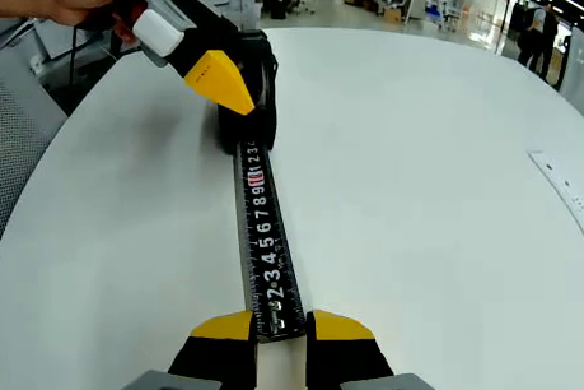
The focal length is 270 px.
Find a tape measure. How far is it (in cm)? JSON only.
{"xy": [278, 311], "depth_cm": 10.9}
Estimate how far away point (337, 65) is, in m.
0.344
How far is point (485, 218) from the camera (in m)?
0.163
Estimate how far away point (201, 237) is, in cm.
15.7
